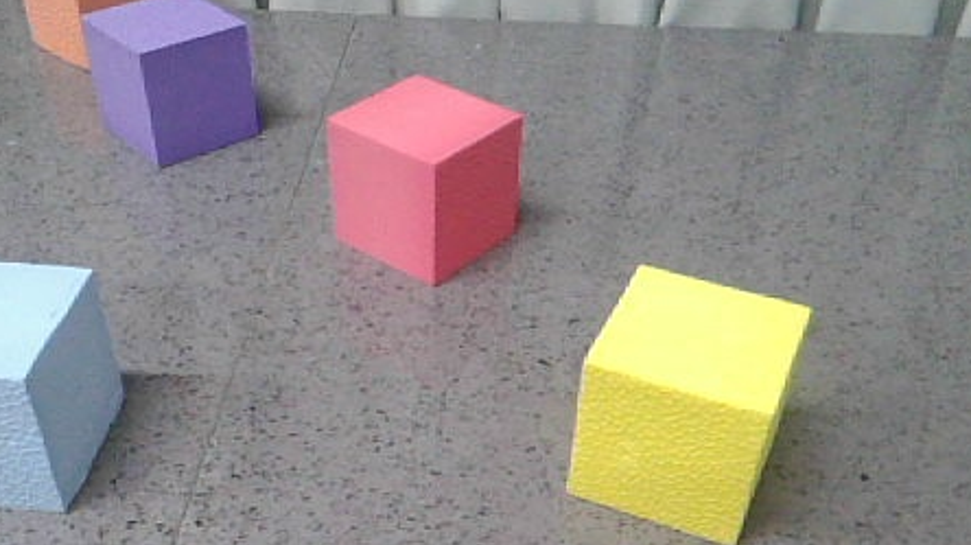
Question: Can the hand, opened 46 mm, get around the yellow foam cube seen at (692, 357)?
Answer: no

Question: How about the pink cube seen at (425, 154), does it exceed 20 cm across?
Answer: no

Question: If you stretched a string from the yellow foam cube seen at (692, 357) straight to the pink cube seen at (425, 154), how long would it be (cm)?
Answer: approx. 15.8 cm

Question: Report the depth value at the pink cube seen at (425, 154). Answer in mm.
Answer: approx. 440 mm

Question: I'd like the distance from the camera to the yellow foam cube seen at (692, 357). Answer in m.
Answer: approx. 0.341 m

